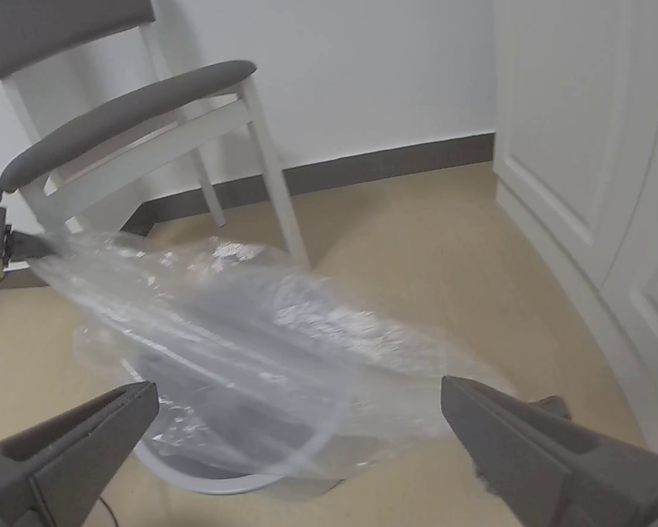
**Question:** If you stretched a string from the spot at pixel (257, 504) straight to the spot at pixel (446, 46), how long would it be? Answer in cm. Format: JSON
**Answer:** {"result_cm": 101.4}

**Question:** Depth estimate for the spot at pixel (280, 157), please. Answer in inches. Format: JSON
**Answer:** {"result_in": 34.0}

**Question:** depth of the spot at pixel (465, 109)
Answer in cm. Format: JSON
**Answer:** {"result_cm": 78.1}

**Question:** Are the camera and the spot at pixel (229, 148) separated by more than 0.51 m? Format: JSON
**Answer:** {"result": true}

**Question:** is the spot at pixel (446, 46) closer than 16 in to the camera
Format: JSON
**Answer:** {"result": false}

